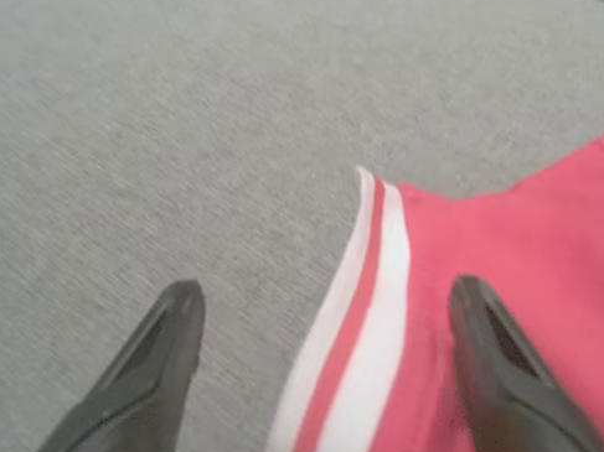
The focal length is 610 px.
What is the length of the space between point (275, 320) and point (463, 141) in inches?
3.87

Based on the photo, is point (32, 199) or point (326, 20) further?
point (326, 20)

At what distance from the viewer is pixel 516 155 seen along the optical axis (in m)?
0.210

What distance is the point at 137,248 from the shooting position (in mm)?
185

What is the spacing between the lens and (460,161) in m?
0.207

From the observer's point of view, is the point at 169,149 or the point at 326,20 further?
the point at 326,20

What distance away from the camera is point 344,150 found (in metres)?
0.212

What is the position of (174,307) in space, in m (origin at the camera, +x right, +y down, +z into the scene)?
(-0.021, 0.013, 0.099)

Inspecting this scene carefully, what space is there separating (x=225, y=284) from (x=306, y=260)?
2.5cm

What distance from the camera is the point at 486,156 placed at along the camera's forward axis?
0.685ft

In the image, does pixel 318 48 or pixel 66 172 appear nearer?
pixel 66 172

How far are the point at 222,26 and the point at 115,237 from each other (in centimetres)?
12.9

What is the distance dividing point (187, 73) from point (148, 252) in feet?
0.310

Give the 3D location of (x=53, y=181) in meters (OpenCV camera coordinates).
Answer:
(-0.083, -0.015, 0.206)

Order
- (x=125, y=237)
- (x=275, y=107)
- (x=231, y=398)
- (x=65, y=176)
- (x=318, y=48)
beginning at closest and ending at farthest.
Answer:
(x=231, y=398) < (x=125, y=237) < (x=65, y=176) < (x=275, y=107) < (x=318, y=48)

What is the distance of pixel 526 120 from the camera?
0.224m

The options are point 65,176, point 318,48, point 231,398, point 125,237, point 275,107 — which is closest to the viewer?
point 231,398

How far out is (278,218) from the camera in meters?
0.190

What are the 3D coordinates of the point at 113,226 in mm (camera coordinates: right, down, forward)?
(-58, 0, 191)

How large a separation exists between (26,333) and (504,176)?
0.501 feet

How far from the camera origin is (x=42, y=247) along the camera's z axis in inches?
7.35

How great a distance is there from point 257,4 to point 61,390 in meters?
0.206

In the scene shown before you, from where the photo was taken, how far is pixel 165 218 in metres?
0.192
